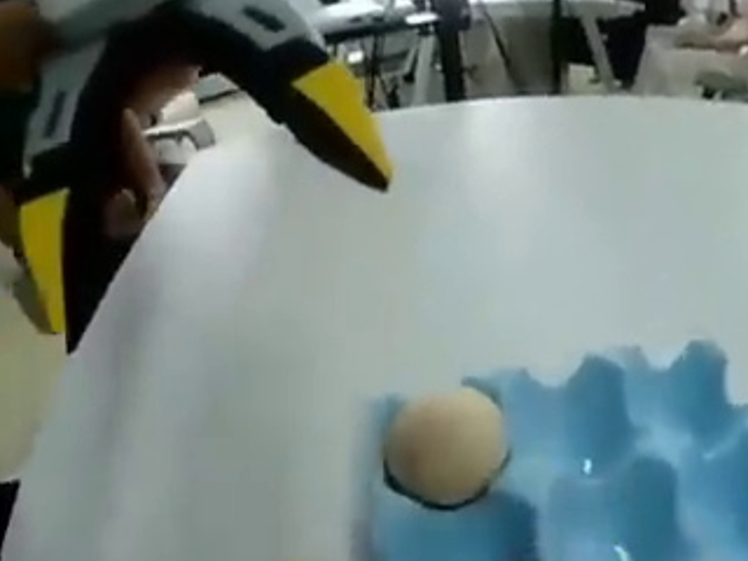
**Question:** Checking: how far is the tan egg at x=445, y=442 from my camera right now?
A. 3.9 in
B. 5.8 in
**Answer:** B

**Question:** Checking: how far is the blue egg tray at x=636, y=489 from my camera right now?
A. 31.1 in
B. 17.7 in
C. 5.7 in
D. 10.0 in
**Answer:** C

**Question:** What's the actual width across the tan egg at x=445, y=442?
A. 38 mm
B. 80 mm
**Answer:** A

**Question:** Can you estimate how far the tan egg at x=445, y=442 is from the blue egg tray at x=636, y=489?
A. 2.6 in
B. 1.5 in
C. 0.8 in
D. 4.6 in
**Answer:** A

